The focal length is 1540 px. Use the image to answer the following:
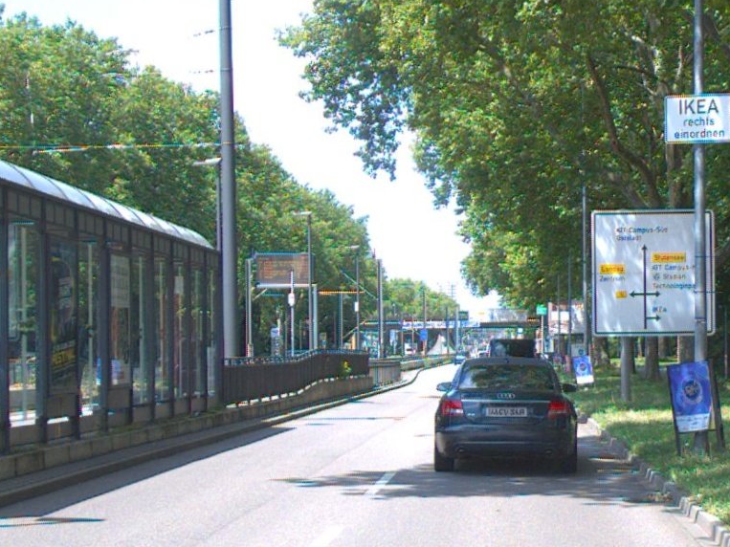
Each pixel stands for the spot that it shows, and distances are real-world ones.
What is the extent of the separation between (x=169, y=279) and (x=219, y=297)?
4.29 metres

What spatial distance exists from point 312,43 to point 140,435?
90.6ft

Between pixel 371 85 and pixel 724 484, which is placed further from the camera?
pixel 371 85

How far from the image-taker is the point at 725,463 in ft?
60.9

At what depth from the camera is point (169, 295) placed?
2549 centimetres

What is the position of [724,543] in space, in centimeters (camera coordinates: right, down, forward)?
(296, 212, 1244)

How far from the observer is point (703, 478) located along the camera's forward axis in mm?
16975

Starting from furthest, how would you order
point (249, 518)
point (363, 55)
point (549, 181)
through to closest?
1. point (549, 181)
2. point (363, 55)
3. point (249, 518)

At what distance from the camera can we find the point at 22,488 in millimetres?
16882

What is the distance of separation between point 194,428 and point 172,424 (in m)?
0.78

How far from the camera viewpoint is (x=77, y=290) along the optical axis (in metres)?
19.9

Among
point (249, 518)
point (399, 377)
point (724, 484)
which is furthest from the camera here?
point (399, 377)

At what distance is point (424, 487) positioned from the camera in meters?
18.4

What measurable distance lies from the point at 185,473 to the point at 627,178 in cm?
3623

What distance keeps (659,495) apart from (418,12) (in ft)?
76.0

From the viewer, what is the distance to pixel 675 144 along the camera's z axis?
66.2ft

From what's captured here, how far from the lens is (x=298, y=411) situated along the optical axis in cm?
3830

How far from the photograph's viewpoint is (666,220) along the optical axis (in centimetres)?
4090

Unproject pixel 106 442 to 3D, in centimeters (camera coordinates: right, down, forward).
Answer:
(-343, 215, 2109)

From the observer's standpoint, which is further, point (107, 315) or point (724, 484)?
point (107, 315)

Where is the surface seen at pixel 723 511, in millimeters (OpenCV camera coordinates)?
(3300, 2091, 13961)

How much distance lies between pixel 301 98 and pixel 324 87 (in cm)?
82
